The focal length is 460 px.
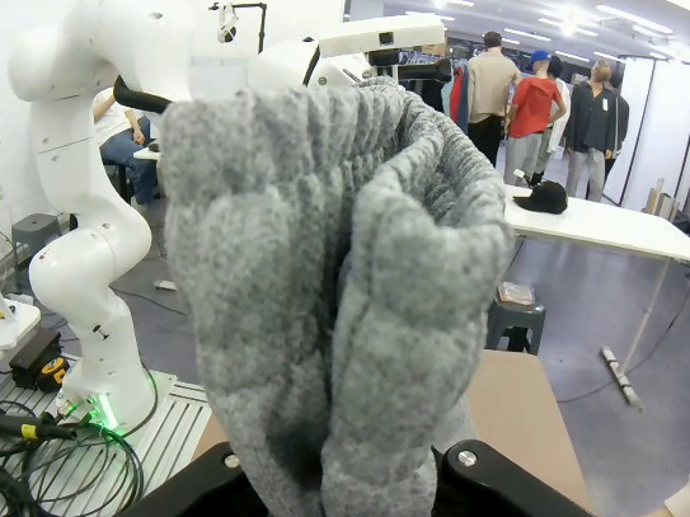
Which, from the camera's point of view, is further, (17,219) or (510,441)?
(17,219)

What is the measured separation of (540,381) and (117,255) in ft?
2.63

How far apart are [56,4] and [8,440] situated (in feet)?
10.27

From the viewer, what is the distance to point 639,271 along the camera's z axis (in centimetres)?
351.9

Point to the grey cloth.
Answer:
[322,262]

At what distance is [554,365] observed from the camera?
89.94 inches

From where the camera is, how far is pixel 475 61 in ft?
12.31

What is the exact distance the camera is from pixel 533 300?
204.3cm

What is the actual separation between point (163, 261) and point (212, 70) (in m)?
1.40

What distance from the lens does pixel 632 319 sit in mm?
2754

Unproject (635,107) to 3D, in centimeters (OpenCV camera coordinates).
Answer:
(382.2, -201.6, 501.8)

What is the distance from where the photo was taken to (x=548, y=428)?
2.297 ft

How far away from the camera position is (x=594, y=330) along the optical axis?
102.82 inches

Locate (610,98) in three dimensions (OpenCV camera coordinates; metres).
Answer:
(2.512, -1.535, 3.702)

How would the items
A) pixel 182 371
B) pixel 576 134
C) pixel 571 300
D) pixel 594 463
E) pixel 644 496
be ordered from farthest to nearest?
pixel 576 134
pixel 571 300
pixel 182 371
pixel 594 463
pixel 644 496

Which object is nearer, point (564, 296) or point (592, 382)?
point (592, 382)

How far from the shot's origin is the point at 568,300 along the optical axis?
2.94m

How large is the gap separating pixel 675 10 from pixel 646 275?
2.62 meters
